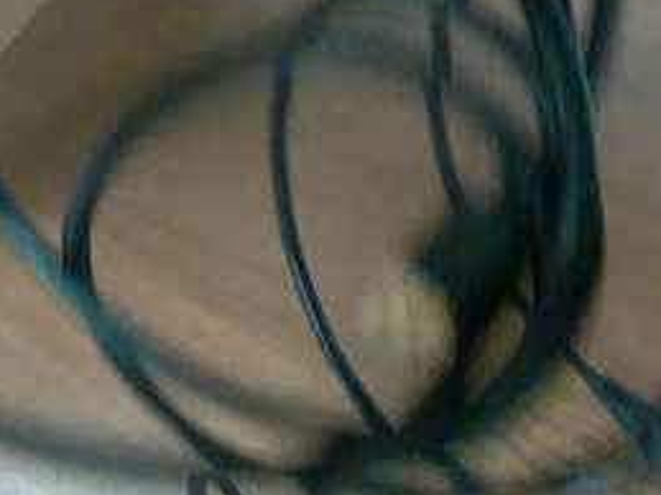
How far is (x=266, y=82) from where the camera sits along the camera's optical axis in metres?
0.684

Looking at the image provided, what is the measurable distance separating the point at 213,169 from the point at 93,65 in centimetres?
26.7

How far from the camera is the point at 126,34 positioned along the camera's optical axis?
83.6cm

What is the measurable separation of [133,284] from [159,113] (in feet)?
0.608

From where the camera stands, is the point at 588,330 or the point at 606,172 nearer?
the point at 588,330

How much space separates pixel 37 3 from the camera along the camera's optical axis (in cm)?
96.1

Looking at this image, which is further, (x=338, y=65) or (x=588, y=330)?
(x=338, y=65)

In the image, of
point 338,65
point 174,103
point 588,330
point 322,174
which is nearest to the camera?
point 588,330

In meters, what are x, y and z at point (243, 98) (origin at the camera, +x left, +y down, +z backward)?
(0.073, -0.123, -0.682)

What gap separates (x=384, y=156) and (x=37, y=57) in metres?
0.506

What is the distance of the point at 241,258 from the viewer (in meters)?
0.578

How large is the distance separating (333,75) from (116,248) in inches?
8.57

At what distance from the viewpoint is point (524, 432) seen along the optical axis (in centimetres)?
42.0

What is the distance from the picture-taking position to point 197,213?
0.628 metres

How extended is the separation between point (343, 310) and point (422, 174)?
0.350 ft

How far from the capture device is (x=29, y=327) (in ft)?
2.099

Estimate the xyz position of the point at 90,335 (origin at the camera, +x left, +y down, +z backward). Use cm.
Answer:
(17.8, 6.5, -60.1)

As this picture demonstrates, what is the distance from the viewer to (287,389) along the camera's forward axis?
49.7cm

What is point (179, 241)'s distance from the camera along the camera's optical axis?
2.027ft

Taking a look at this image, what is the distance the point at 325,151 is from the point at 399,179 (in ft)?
0.238

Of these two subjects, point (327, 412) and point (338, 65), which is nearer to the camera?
point (327, 412)

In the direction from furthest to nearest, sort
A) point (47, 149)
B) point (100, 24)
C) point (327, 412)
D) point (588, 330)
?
point (100, 24)
point (47, 149)
point (327, 412)
point (588, 330)

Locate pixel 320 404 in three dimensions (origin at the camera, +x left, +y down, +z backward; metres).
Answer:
(0.007, 0.091, -0.481)
